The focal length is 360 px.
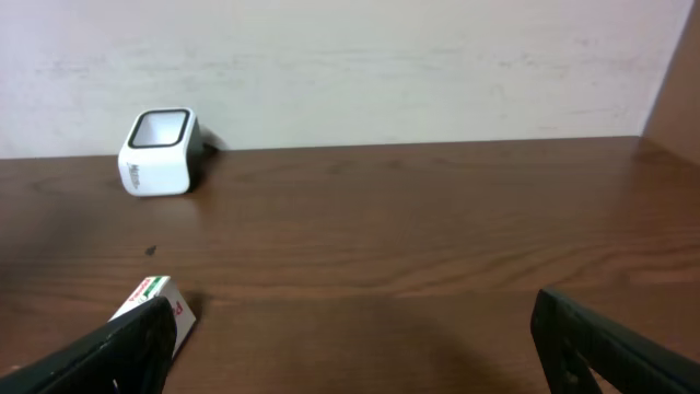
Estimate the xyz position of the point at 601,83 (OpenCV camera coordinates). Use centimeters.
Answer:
(42.2, -18.6, 58.3)

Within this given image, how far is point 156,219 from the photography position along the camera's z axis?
0.44 m

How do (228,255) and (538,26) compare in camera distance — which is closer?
(228,255)

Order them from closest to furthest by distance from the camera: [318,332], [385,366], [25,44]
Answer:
1. [385,366]
2. [318,332]
3. [25,44]

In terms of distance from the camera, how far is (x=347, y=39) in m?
0.54

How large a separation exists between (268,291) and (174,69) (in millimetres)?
410

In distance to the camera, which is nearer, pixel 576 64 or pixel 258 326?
pixel 258 326

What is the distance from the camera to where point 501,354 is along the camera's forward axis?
0.27m

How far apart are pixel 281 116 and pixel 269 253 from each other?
0.29 metres

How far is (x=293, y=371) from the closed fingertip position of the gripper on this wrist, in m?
0.19

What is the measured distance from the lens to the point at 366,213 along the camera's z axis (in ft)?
1.43

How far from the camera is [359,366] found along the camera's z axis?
10.27 inches

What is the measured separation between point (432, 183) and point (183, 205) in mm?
338

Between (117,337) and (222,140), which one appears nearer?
(117,337)

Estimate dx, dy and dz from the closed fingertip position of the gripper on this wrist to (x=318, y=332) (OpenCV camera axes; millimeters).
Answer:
(-23, 76, 193)

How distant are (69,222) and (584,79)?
2.565 feet

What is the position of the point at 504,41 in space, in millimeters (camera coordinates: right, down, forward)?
(244, -239, 545)

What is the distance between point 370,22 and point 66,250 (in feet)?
1.60

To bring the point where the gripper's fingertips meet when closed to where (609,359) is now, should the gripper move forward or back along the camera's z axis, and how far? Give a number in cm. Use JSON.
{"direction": "back", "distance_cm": 2.6}

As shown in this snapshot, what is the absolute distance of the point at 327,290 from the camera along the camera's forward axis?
12.90 inches

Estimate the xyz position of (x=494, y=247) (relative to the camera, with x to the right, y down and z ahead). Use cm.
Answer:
(15.6, 5.5, 37.3)

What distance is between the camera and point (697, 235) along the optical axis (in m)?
0.38

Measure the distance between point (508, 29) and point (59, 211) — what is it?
0.68m

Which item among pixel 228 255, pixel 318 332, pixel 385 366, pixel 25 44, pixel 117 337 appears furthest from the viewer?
pixel 25 44

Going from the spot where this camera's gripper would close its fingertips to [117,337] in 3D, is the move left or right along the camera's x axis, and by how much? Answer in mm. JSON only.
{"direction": "left", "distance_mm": 47}

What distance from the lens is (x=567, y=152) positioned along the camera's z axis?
1.896 ft

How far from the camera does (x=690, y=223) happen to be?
402mm
